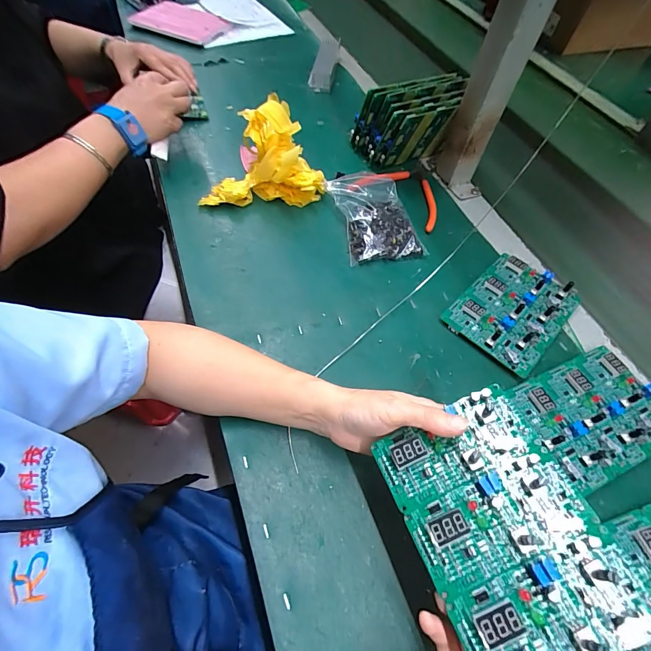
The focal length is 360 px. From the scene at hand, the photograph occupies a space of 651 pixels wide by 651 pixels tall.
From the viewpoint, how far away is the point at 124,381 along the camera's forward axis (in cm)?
29.6

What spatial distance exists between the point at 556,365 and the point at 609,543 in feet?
0.690

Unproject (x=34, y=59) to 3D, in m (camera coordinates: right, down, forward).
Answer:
(-0.422, -0.386, 0.523)

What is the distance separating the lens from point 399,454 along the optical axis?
0.251 m

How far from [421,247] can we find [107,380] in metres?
0.374

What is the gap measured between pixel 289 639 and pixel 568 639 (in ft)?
0.587

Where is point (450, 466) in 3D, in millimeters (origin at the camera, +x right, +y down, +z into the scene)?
(87, 97, 249)

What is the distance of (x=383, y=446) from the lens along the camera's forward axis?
265 mm

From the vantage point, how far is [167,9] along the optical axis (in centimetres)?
74.0

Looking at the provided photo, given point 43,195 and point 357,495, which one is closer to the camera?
point 357,495

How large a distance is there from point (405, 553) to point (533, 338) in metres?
0.257

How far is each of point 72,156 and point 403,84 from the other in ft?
1.413

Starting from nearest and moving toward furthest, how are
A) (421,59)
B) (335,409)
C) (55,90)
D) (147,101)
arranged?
(335,409)
(147,101)
(55,90)
(421,59)

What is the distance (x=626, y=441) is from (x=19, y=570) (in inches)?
18.36

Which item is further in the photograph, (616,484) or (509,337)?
(509,337)

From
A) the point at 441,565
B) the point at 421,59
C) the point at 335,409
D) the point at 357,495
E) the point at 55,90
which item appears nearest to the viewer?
the point at 441,565

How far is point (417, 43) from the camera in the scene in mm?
1014

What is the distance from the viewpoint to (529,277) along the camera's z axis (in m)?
0.443

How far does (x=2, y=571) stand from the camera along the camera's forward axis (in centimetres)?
18.0

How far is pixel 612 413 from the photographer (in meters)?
0.351

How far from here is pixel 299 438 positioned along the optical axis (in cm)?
33.7

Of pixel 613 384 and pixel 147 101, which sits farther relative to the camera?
pixel 147 101

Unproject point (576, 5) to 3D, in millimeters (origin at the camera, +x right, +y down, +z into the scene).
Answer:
(559, -714, 803)
